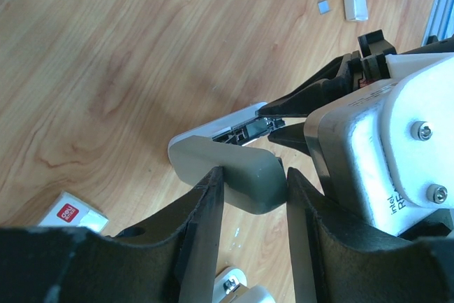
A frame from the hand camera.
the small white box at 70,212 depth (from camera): 17.1 cm
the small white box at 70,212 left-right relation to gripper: Left
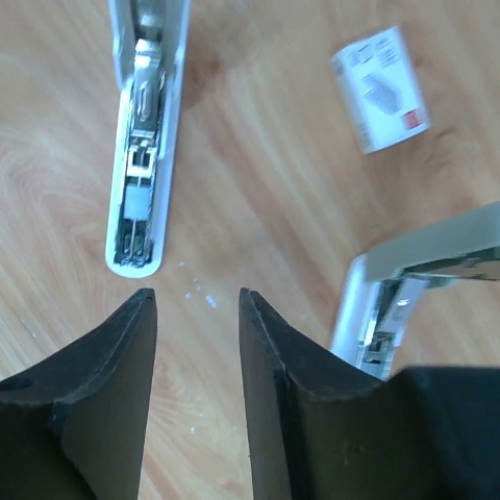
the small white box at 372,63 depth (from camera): 22.0 cm
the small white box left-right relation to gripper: Right
